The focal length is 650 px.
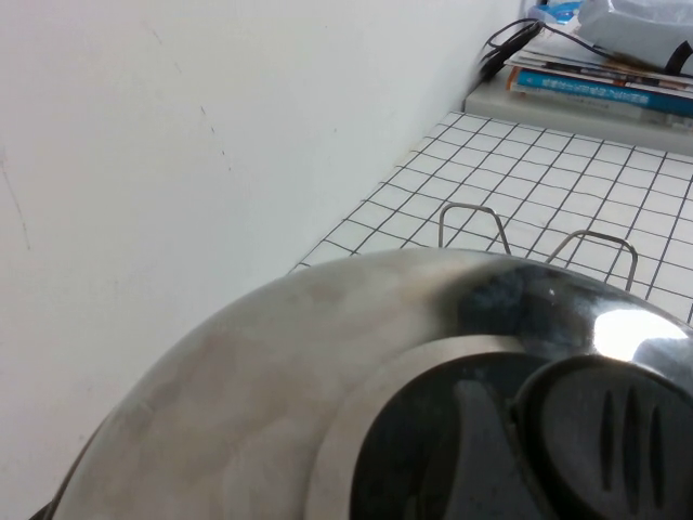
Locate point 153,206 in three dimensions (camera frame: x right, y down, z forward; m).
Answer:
(-0.138, -0.045, 0.479)

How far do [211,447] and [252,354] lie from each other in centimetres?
3.0

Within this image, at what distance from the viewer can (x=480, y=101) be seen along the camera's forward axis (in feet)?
3.830

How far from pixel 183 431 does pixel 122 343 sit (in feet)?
1.201

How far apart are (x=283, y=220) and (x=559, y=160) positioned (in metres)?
0.508

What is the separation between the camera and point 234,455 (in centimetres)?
15.2

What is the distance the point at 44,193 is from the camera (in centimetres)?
39.1

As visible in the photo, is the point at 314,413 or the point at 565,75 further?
the point at 565,75

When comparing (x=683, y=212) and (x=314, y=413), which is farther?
(x=683, y=212)

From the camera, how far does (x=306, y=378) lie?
0.167 m

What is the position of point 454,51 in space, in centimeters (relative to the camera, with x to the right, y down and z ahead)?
(17.4, -33.7, 102.0)

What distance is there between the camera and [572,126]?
109.0 centimetres

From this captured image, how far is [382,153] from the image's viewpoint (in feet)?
2.866

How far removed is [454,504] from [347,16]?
64.9cm

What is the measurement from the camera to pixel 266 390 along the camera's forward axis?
16.6 centimetres

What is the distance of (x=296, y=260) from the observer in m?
0.728

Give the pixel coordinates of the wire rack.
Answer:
(473, 207)

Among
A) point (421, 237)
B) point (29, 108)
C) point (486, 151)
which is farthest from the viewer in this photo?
point (486, 151)
